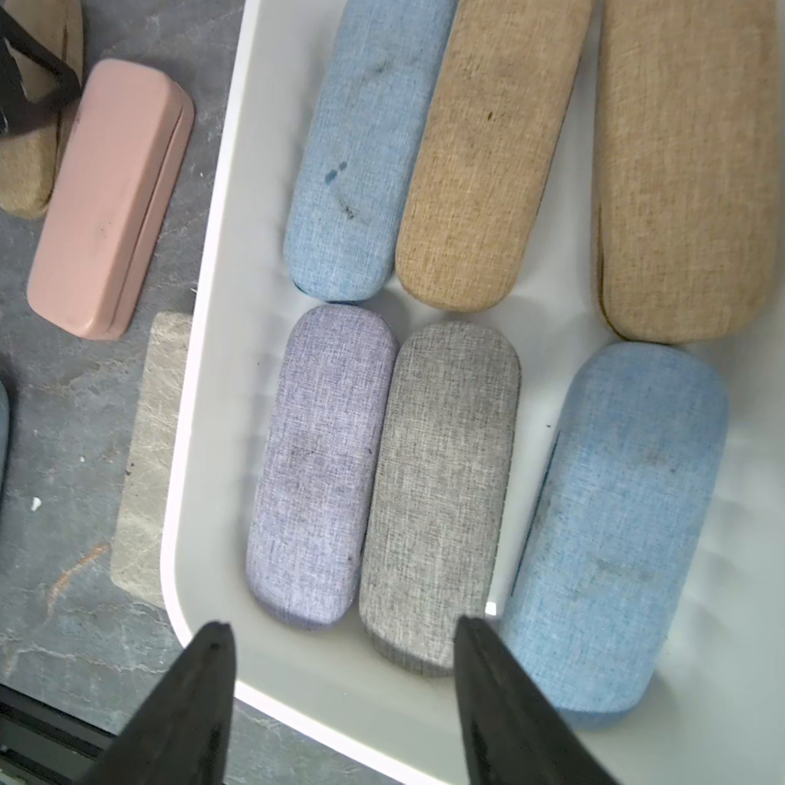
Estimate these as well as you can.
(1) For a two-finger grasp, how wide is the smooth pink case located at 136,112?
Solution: about 73 mm
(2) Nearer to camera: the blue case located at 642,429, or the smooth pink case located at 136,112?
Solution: the blue case
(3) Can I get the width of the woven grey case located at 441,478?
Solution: about 58 mm
